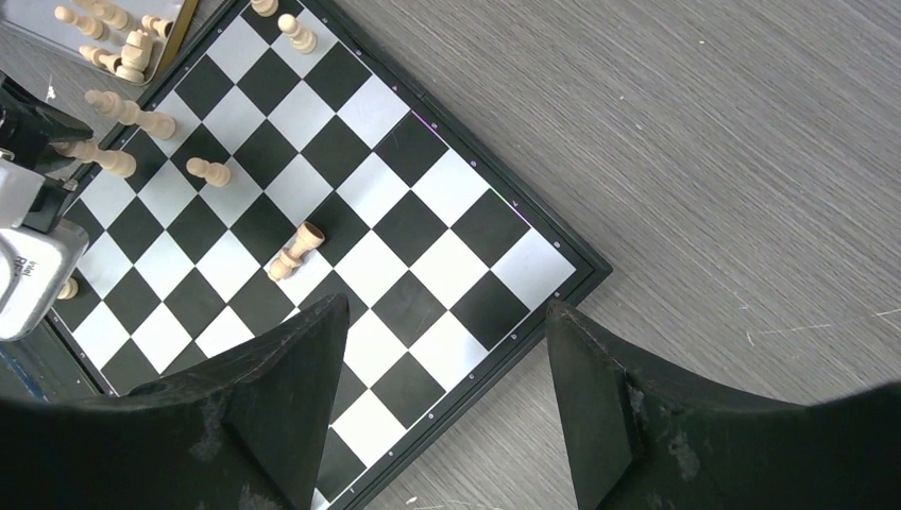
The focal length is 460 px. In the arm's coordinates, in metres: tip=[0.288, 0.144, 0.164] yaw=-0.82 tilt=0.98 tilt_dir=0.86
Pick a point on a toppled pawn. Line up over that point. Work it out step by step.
Toppled pawn: pixel (207, 170)
Spot straight below the gripper: (483, 304)
Error right in the picture ≈ -0.176 m
Error up in the picture ≈ 0.084 m
Picture right, in the arm's axes = (cos(yaw), sin(yaw)) = (cos(-0.82), sin(-0.82)) = (0.682, -0.731)
Picture up, in the arm's axes = (-sin(yaw), cos(yaw)) = (0.731, 0.682)
Move = error right × picture right + error up × picture up = -0.176 × (0.682, -0.731) + 0.084 × (0.731, 0.682) = (-0.059, 0.186) m
New position = tip + move = (0.288, 0.144) + (-0.059, 0.186) = (0.229, 0.330) m
Length of the move = √((-0.059)² + 0.186²) = 0.195 m
Lined up before moving (within 0.02 m)? 0.195 ≥ 0.02, so no
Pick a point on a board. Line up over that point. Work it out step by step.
Board: pixel (448, 254)
Spot straight below the gripper: (483, 304)
Error right in the picture ≈ -0.021 m
Error up in the picture ≈ 0.030 m
Picture right, in the arm's axes = (cos(yaw), sin(yaw)) = (cos(-0.82), sin(-0.82)) = (0.682, -0.731)
Picture up, in the arm's axes = (-sin(yaw), cos(yaw)) = (0.731, 0.682)
Move = error right × picture right + error up × picture up = -0.021 × (0.682, -0.731) + 0.030 × (0.731, 0.682) = (0.008, 0.036) m
New position = tip + move = (0.288, 0.144) + (0.008, 0.036) = (0.296, 0.180) m
Length of the move = √(0.008² + 0.036²) = 0.037 m
Lined up before moving (within 0.02 m)? 0.037 ≥ 0.02, so no
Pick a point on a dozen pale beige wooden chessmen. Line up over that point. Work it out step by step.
Dozen pale beige wooden chessmen: pixel (123, 111)
Spot straight below the gripper: (483, 304)
Error right in the picture ≈ -0.221 m
Error up in the picture ≈ 0.118 m
Picture right, in the arm's axes = (cos(yaw), sin(yaw)) = (cos(-0.82), sin(-0.82)) = (0.682, -0.731)
Picture up, in the arm's axes = (-sin(yaw), cos(yaw)) = (0.731, 0.682)
Move = error right × picture right + error up × picture up = -0.221 × (0.682, -0.731) + 0.118 × (0.731, 0.682) = (-0.064, 0.242) m
New position = tip + move = (0.288, 0.144) + (-0.064, 0.242) = (0.224, 0.386) m
Length of the move = √((-0.064)² + 0.242²) = 0.250 m
Lined up before moving (within 0.02 m)? 0.250 ≥ 0.02, so no
